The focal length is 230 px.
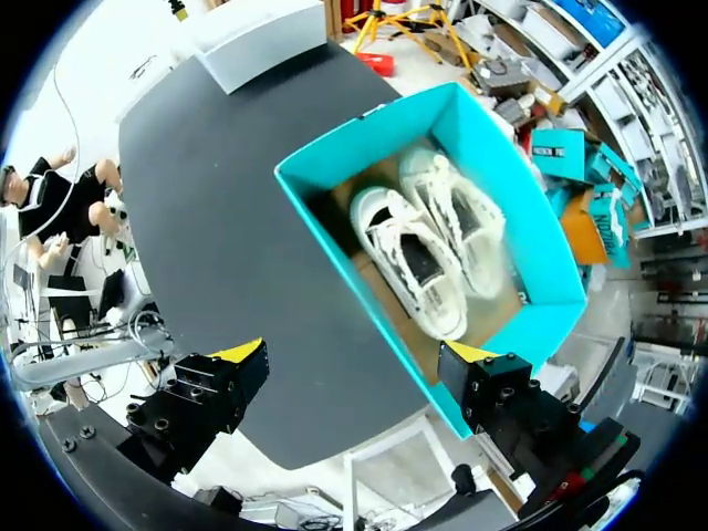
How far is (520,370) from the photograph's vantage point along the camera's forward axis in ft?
0.211

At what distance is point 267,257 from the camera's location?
1.216ft

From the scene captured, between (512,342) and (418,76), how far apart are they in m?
1.715

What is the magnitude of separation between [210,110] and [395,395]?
724 mm

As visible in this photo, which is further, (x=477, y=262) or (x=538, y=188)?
(x=477, y=262)

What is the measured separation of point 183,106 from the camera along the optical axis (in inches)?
15.10

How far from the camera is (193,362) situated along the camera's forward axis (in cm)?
7.0

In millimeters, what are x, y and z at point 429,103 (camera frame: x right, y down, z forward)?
(106, -228, 267)

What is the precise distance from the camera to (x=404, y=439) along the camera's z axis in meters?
1.147

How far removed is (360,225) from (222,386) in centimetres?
28.5

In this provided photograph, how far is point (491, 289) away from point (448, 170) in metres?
0.201

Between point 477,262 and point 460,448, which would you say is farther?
point 460,448

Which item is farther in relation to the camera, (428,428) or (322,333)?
(428,428)

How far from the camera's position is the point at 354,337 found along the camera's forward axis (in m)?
0.368

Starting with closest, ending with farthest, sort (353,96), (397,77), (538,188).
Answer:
(538,188) < (353,96) < (397,77)

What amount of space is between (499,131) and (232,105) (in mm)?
526

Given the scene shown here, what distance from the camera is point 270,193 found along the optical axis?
1.239 ft

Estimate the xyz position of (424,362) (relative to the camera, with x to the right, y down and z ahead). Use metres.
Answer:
(0.117, 0.170, 0.362)

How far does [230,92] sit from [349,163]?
1.298 feet

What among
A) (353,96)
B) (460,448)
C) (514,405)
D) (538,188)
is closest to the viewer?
(514,405)

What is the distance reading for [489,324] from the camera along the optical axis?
14.55 inches

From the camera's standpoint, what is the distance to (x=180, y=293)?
14.17 inches

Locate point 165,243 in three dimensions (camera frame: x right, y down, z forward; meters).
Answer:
(-0.391, -0.038, 0.364)
